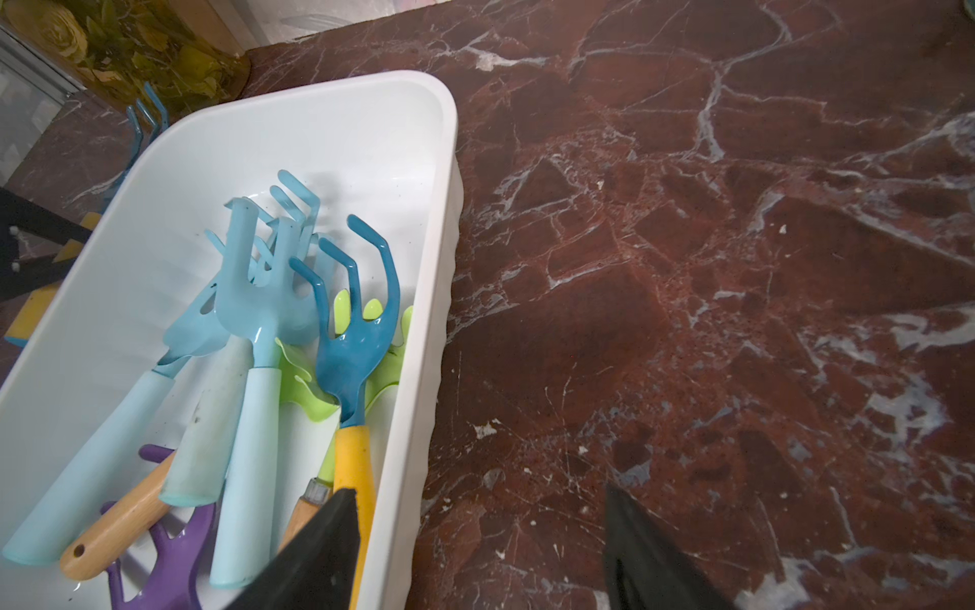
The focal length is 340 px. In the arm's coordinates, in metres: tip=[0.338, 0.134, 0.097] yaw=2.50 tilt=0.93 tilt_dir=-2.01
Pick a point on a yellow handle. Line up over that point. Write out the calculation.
Yellow handle: pixel (353, 464)
Where the gripper would land: (523, 493)
Offset right in the image ≈ -0.080 m
Offset up in the image ≈ 0.012 m
Image right, in the arm's axes = (cos(yaw), sin(yaw)) = (cos(2.50), sin(2.50)) = (-0.801, 0.598)
Image up, in the arm's axes = (-sin(yaw), cos(yaw)) = (-0.598, -0.801)
Move = offset right * image right + offset up * image up = -0.080 * (-0.801, 0.598) + 0.012 * (-0.598, -0.801) = (0.057, -0.057) m
Target = tip + move = (0.338, 0.134) + (0.057, -0.057) = (0.395, 0.077) m
Length of the move = sqrt(0.057^2 + (-0.057)^2) = 0.081 m
Lined up to begin with (within 0.02 m)? 0.081 >= 0.02, so no
